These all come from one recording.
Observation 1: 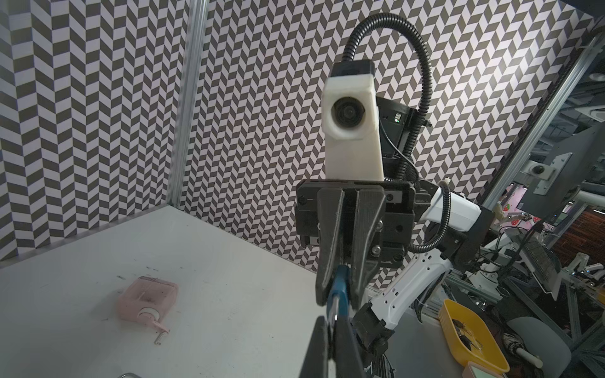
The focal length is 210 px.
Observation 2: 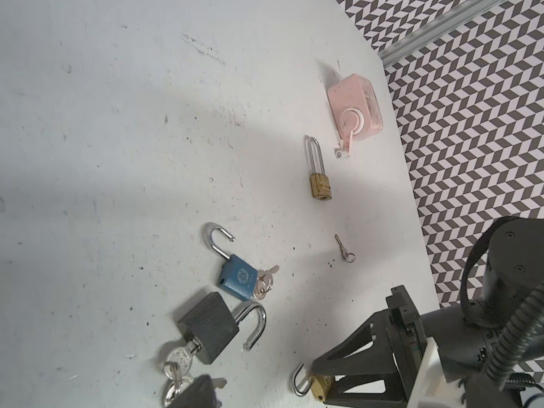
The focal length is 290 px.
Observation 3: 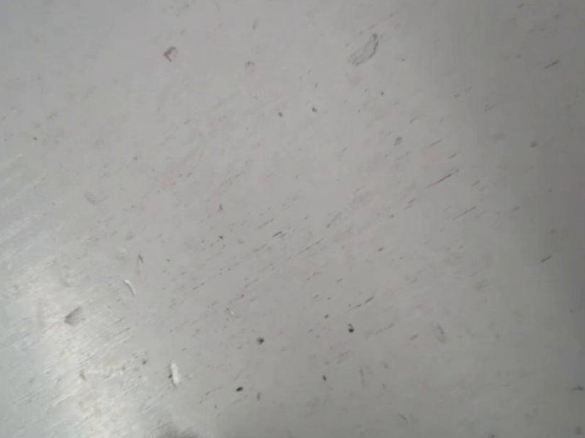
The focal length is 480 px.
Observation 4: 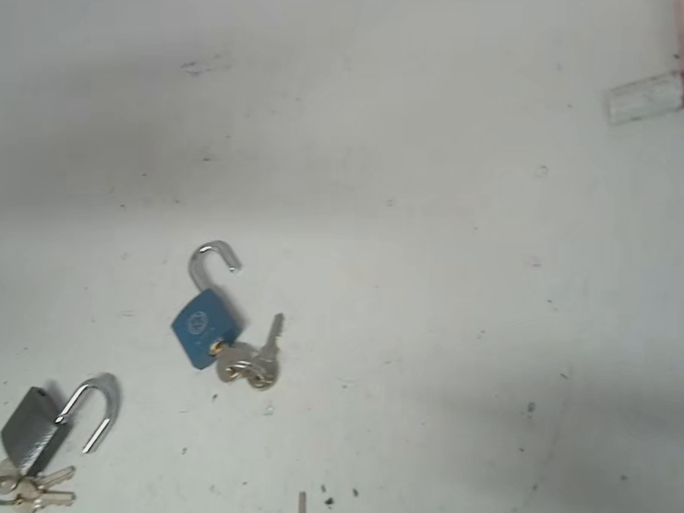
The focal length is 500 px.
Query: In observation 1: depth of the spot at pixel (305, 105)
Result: 660 mm
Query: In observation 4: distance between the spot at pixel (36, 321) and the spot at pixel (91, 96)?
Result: 145 mm
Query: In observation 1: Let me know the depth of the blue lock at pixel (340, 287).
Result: 109 mm
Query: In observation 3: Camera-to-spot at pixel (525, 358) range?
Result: 107 mm
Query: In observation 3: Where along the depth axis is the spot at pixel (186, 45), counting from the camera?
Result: 121 mm
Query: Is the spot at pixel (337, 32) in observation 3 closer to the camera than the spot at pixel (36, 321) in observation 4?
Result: Yes
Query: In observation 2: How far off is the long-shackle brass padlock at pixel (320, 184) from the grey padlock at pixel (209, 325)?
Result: 199 mm
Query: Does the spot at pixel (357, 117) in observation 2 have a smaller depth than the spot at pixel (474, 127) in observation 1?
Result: Yes
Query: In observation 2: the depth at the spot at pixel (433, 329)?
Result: 207 mm
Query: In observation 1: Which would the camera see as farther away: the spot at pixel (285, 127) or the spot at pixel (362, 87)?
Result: The spot at pixel (285, 127)
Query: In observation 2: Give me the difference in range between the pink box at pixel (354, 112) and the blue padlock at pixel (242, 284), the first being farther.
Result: 187 mm
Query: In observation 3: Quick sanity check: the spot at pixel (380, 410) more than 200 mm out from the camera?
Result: No
